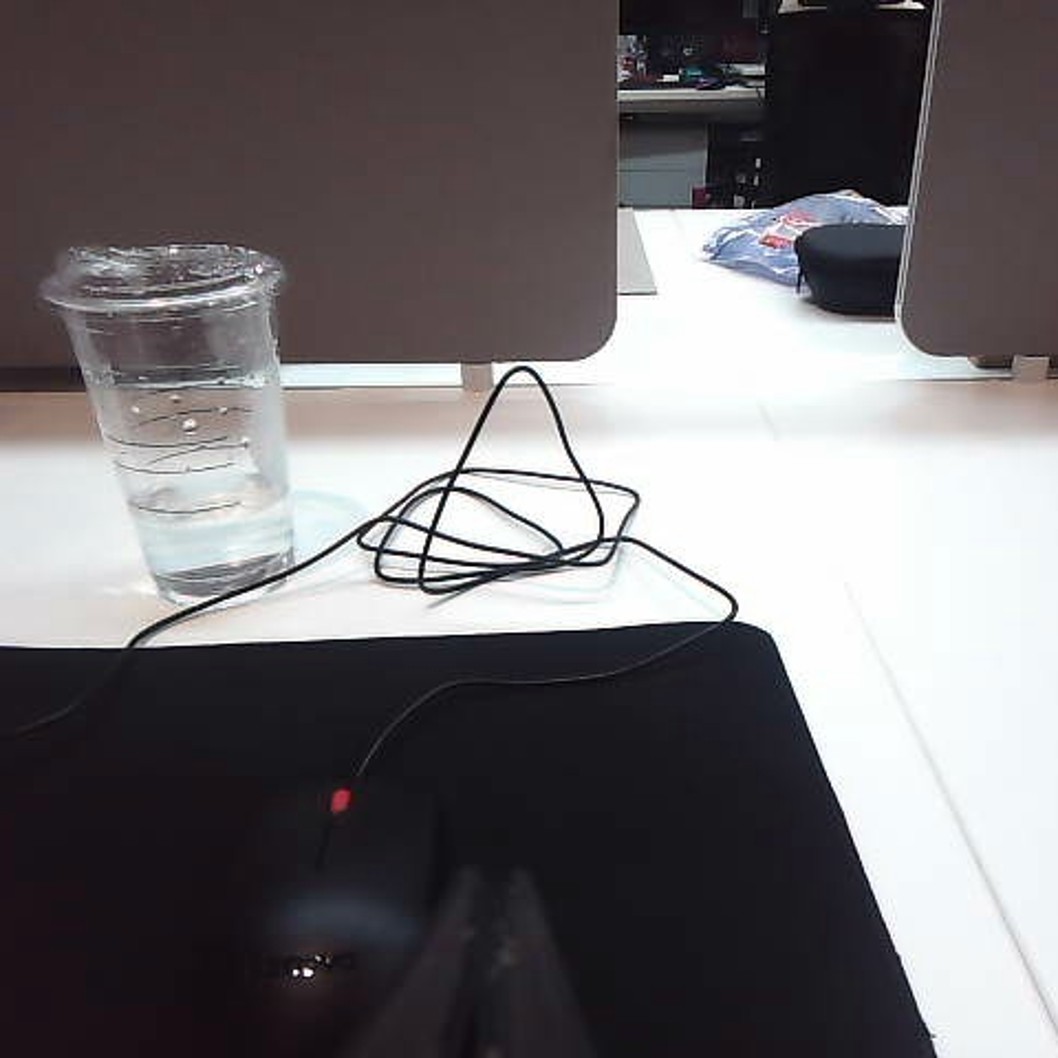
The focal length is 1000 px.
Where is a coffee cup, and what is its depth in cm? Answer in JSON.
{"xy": [175, 422], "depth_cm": 41.8}
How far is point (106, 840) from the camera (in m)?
0.32
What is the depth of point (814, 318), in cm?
90.5
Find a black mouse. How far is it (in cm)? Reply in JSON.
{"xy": [327, 893], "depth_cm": 26.2}
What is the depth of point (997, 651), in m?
0.42
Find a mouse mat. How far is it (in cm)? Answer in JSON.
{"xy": [602, 761], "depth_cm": 35.5}
